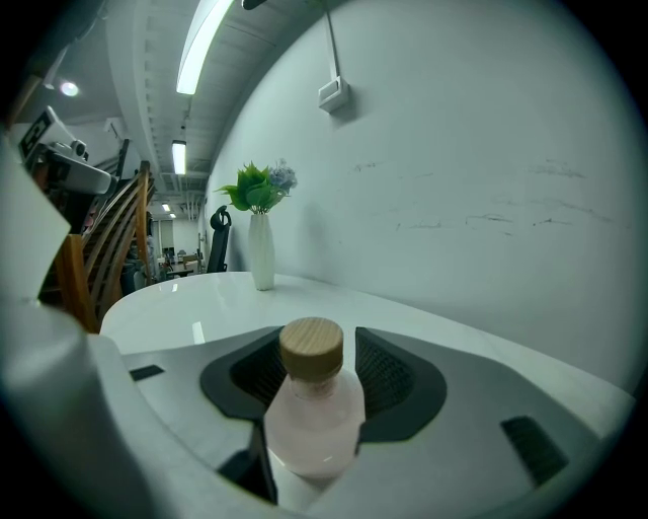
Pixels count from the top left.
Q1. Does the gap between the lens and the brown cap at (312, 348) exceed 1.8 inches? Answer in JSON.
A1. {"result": true}

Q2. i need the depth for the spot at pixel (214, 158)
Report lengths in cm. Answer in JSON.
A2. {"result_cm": 237.3}

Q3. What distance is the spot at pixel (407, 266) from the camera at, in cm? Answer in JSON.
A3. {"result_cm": 30.2}

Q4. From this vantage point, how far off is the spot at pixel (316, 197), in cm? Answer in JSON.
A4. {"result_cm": 47.2}

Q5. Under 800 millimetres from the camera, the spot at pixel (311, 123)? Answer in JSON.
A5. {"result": true}

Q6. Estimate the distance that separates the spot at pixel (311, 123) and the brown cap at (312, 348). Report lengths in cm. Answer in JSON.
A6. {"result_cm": 65.2}

